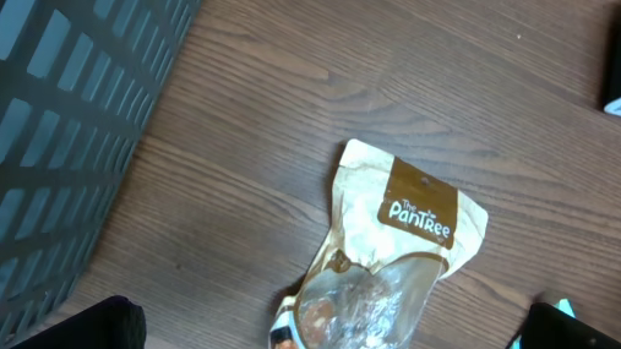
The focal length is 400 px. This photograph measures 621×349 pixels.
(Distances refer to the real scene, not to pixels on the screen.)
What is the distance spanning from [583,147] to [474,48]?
0.15 metres

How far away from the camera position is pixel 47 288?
271 millimetres

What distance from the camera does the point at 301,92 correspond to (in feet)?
1.24

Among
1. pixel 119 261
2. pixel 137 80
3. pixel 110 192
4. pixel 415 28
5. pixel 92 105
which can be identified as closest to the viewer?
pixel 92 105

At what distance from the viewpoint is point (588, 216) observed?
1.290 ft

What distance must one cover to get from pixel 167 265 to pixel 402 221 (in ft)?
0.69

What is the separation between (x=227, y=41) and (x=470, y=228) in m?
0.28

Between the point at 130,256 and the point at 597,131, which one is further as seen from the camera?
the point at 597,131

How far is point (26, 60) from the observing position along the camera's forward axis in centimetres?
15.4

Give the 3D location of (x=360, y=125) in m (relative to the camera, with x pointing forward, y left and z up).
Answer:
(0.380, -0.048, 0.047)

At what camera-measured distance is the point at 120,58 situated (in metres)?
0.24

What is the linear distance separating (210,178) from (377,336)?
0.658 feet

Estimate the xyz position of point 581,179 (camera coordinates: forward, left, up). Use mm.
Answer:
(395, -280, -5)

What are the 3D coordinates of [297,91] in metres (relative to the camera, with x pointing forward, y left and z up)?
(0.377, 0.012, 0.078)

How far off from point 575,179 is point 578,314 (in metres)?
0.14

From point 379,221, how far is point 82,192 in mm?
218

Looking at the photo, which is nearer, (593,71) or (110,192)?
(110,192)

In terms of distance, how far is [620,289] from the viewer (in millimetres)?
392

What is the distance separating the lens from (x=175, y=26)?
312 millimetres

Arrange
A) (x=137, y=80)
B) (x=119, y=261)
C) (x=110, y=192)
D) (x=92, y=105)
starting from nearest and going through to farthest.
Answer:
(x=92, y=105)
(x=137, y=80)
(x=110, y=192)
(x=119, y=261)

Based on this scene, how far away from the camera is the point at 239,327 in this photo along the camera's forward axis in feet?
1.19

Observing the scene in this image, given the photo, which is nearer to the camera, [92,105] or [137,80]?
[92,105]

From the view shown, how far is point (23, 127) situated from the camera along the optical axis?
6.70 inches
